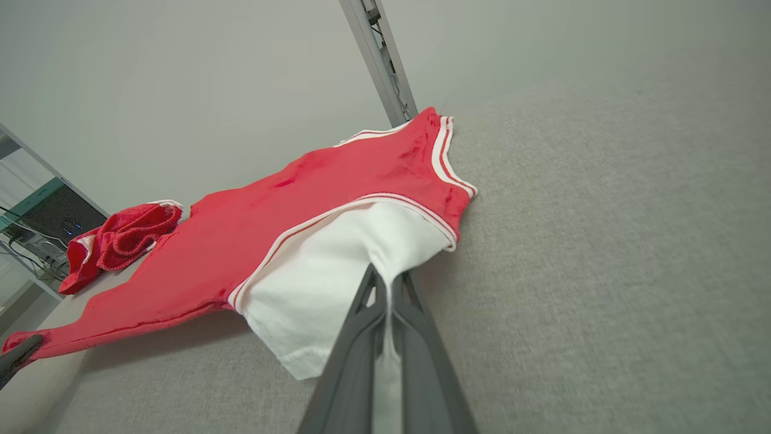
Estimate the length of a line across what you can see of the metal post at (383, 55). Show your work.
True size ≈ 6.8 cm
Edges: (366, 63), (397, 50)
Apparent size = √((397 − 366)² + (63 − 50)²) = 34 px
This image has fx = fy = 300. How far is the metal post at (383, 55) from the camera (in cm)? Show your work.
Distance = focal length × true size / apparent size = 300 × 6.8 / 34 = 60.0 cm
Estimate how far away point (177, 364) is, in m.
0.225
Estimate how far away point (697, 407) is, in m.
0.104
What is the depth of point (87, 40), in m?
0.607
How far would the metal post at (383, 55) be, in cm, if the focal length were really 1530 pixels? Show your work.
Distance = focal length × true size / apparent size = 1530 × 6.8 / 34 = 306.0 cm
